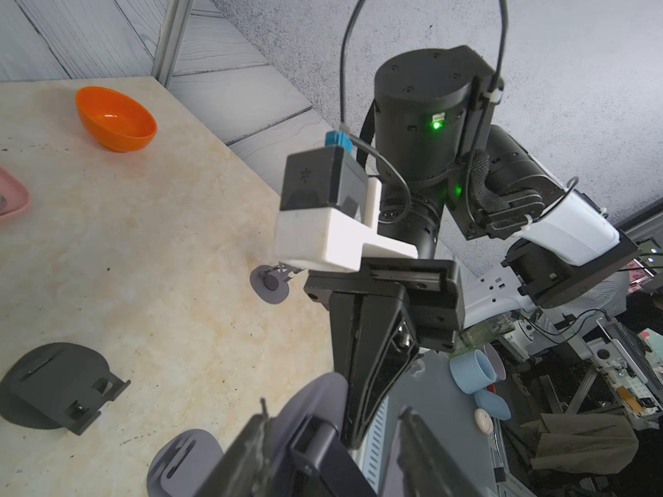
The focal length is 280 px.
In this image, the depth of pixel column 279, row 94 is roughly 68.4 centimeters.
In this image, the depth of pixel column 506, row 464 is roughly 72.4 centimeters.
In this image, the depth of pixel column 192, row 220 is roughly 52.3 centimeters.
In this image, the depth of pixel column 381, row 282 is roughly 16.7 centimeters.
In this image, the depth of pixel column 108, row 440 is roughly 28.8 centimeters.
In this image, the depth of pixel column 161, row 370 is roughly 35.5 centimeters.
